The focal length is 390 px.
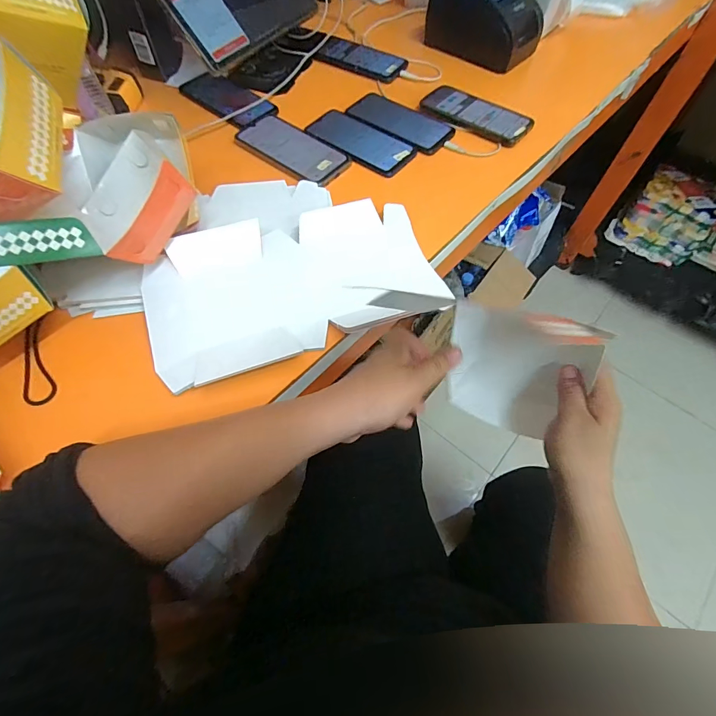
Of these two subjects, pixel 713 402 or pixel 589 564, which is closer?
pixel 589 564

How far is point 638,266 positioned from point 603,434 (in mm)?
1395

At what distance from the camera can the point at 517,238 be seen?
114.0cm

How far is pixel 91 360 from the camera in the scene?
40.1 cm

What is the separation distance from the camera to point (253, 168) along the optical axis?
542mm

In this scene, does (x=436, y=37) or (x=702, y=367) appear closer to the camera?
(x=436, y=37)

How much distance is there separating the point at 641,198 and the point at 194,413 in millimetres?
1560

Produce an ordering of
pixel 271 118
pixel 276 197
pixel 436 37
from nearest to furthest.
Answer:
1. pixel 276 197
2. pixel 271 118
3. pixel 436 37

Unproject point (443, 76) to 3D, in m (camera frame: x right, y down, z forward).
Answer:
(0.150, -0.496, 0.684)

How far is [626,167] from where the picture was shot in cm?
118.4

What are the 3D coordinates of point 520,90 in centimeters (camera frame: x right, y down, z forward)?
(29.5, -48.4, 70.4)

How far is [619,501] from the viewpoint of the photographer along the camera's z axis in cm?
123.1

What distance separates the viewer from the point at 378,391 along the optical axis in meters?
0.288

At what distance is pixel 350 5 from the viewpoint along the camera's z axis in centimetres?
79.0

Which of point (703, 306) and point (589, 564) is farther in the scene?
point (703, 306)

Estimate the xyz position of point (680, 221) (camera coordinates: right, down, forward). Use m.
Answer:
(1.062, -0.449, 1.278)

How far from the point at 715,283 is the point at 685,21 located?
0.842m

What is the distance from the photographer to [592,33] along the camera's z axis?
797 mm

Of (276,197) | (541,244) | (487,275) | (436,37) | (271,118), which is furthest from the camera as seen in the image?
(541,244)

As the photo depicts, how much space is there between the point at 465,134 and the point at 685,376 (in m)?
1.315

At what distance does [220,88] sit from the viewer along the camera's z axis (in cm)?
64.3

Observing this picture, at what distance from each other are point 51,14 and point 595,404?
1.910 feet

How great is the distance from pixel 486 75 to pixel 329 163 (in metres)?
0.386
